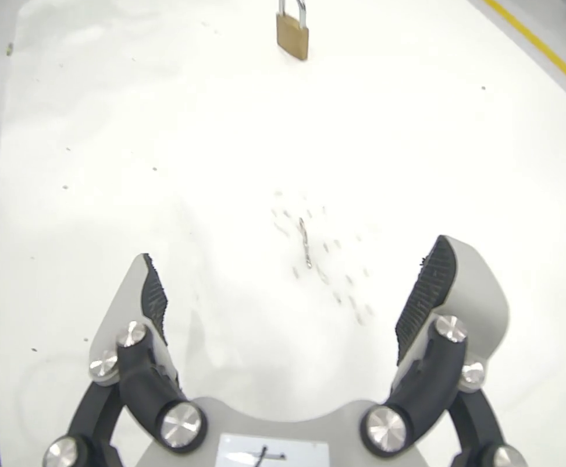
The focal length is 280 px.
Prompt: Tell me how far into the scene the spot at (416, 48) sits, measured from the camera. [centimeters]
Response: 31.2 cm

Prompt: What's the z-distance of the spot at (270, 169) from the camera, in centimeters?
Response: 24.7 cm

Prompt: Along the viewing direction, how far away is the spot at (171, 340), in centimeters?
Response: 19.1 cm

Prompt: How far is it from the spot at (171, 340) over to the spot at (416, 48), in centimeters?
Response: 38.6 cm

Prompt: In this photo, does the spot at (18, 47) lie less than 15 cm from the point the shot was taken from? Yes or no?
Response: No

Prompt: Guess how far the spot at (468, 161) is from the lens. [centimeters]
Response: 24.6 cm

